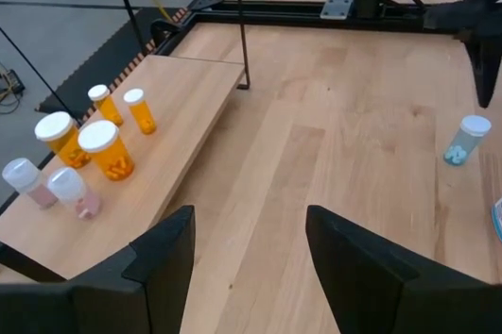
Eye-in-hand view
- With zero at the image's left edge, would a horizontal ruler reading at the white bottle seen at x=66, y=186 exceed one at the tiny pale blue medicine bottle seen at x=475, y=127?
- No.
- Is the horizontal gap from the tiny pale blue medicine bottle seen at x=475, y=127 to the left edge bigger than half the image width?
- Yes.
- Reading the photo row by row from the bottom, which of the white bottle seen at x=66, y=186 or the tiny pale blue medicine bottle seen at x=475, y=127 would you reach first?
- The white bottle.
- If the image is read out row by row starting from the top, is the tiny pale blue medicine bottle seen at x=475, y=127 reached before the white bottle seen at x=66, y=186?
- Yes.
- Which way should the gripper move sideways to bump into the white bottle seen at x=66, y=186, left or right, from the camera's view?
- Left.
